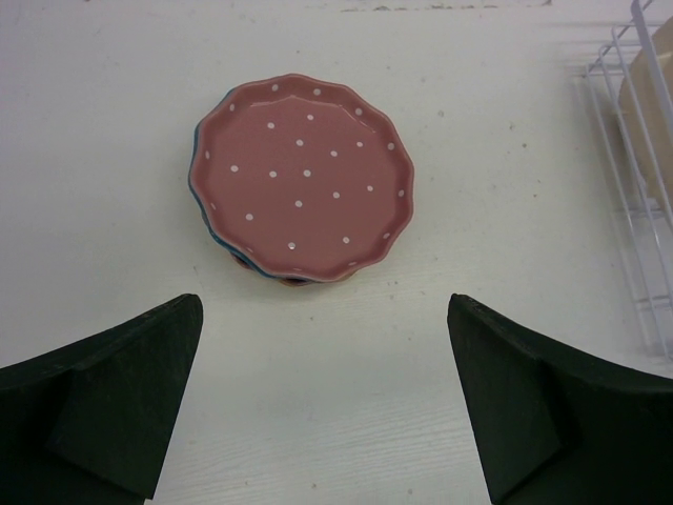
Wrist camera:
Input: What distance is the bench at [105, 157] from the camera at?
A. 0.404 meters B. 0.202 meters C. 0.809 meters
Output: A
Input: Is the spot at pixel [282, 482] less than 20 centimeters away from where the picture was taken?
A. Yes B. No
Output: B
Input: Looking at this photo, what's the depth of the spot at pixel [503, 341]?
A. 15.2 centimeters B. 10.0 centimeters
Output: B
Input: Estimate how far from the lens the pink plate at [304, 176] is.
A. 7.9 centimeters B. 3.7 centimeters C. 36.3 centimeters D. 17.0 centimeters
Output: C
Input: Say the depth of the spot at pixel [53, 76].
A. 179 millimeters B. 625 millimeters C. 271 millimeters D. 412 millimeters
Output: D
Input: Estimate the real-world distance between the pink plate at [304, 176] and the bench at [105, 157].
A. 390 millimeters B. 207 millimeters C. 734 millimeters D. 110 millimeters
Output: B
